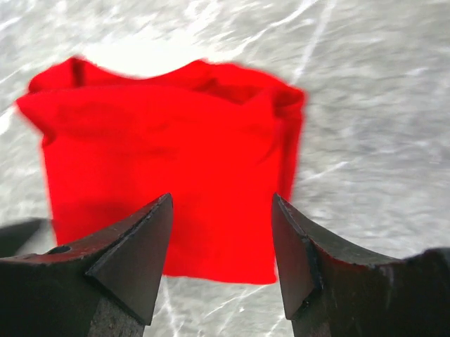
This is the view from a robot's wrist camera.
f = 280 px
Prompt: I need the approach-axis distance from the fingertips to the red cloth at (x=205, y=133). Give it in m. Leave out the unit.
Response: 0.102

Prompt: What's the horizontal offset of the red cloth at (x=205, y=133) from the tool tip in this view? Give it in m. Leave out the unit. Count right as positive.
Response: -0.018

